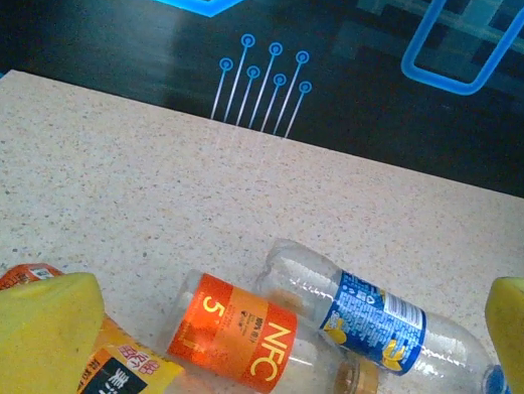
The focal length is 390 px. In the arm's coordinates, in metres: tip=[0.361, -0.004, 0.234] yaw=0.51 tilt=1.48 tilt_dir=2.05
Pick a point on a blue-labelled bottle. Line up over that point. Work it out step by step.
Blue-labelled bottle: at (415, 344)
Where the gripper would land: below the picture
Offset right in the picture ~ 0.160 m
Offset up in the picture ~ 0.116 m
Picture right, in the arm's axes = (cos(yaw), sin(yaw)) = (cos(0.51), sin(0.51)) = (0.873, 0.488)
Picture up, in the arm's axes = (-sin(yaw), cos(yaw)) = (-0.488, 0.873)
Move = offset right * picture right + offset up * picture up = 0.160 * (0.873, 0.488) + 0.116 * (-0.488, 0.873) = (0.083, 0.179) m
Target = tip + move = (0.361, -0.004) + (0.083, 0.179) = (0.444, 0.175) m
Distance to move = sqrt(0.083**2 + 0.179**2) = 0.197 m
Lined up already (within 0.02 m)? 0.197 >= 0.02, so no
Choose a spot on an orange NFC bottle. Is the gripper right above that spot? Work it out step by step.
Orange NFC bottle: at (223, 329)
Where the gripper would land: below the picture
Offset right in the picture ~ 0.010 m
Offset up in the picture ~ 0.093 m
Picture right, in the arm's axes = (cos(yaw), sin(yaw)) = (cos(0.51), sin(0.51)) = (0.873, 0.488)
Picture up, in the arm's axes = (-sin(yaw), cos(yaw)) = (-0.488, 0.873)
Move = offset right * picture right + offset up * picture up = 0.010 * (0.873, 0.488) + 0.093 * (-0.488, 0.873) = (-0.037, 0.086) m
Target = tip + move = (0.361, -0.004) + (-0.037, 0.086) = (0.324, 0.082) m
Distance to move = sqrt((-0.037)**2 + 0.086**2) = 0.094 m
Lined up (within 0.02 m)? 0.094 >= 0.02, so no
